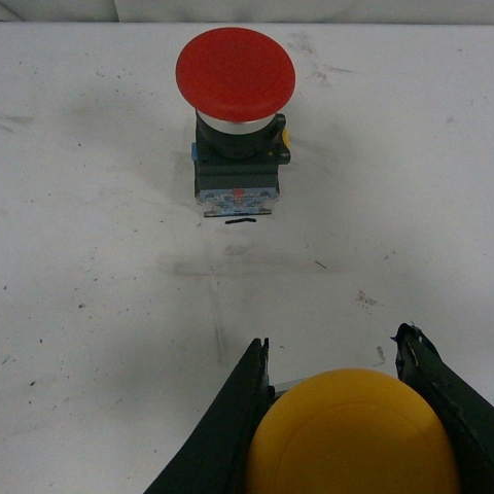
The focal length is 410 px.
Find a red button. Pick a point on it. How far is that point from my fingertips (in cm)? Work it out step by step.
Where the fingertips would meet: pixel (316, 343), depth ≈ 10.0 cm
Red button: pixel (234, 72), depth ≈ 13.2 cm
Forward = object depth − fingertip depth = 13.2 − 10.0 = 3.2 cm
Right of the fingertips ≈ -2.4 cm
Down from the fingertips ≈ -8.0 cm
Distance = √(forward² + right² + down²) = √(3.2² + (-2.4)² + (-8.0)²) = 8.9 cm
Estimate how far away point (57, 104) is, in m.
0.209
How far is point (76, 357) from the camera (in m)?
0.163
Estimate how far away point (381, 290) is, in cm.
18.8
